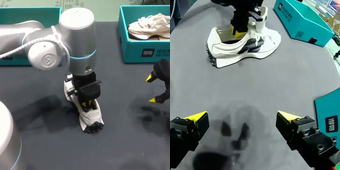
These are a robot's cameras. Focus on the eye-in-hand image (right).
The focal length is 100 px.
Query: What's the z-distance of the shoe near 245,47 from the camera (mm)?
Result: 278 mm.
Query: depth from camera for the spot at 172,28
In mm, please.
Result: 1075 mm.
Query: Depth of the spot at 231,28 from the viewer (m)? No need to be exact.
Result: 0.27 m.
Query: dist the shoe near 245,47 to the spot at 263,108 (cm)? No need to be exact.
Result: 19 cm.
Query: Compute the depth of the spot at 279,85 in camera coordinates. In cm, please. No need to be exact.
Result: 32 cm.
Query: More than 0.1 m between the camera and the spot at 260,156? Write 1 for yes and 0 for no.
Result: 1
